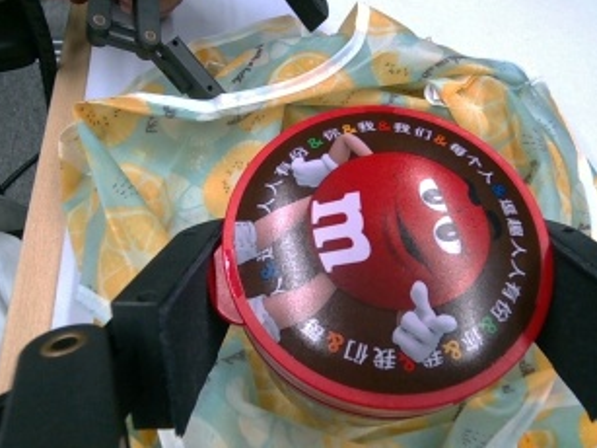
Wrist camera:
the round red candy tin depth (from camera) (inches): 3
